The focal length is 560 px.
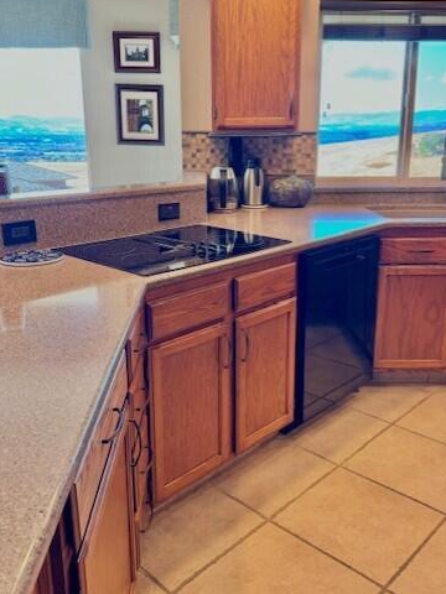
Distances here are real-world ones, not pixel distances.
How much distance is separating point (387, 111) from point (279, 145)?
75 centimetres

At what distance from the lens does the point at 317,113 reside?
3289mm

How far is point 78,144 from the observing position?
15.7ft

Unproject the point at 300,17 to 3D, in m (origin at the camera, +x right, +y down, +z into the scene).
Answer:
(0.39, -1.42, 2.77)

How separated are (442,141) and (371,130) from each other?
466 mm

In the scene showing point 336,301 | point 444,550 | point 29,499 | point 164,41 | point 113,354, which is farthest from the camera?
point 164,41

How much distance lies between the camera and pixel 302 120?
326 cm

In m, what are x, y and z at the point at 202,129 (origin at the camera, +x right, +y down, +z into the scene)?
(-0.12, -0.97, 3.18)

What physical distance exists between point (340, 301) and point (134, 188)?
1.09 m

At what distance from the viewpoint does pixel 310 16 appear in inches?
121

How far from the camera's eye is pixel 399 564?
1854mm

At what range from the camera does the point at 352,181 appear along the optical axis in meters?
3.48

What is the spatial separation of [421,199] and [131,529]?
2.71 m

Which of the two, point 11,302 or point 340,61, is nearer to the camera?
point 11,302

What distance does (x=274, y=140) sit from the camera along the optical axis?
328 centimetres

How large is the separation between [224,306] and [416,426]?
1257mm

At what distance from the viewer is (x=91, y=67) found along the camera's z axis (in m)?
4.56

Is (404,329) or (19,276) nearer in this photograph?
(19,276)

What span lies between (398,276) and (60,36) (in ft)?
10.9

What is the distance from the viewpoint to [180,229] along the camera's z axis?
260cm

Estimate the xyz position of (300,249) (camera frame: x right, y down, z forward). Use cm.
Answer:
(33, -20, 236)

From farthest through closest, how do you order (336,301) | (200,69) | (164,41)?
(164,41)
(200,69)
(336,301)

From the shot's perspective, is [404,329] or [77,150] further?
[77,150]
